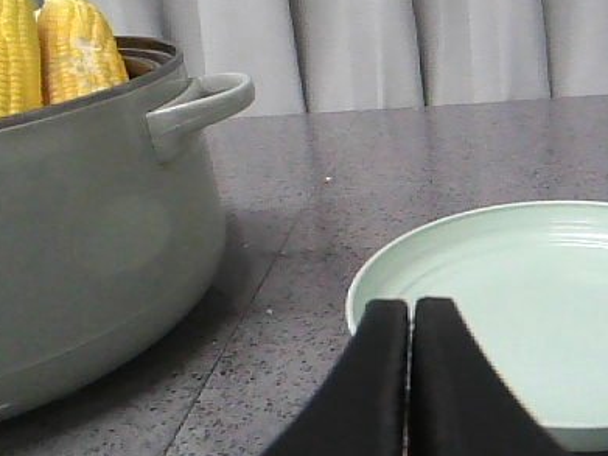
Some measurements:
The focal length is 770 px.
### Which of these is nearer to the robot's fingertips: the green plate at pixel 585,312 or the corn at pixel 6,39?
the green plate

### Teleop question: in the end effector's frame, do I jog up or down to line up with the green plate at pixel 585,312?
down

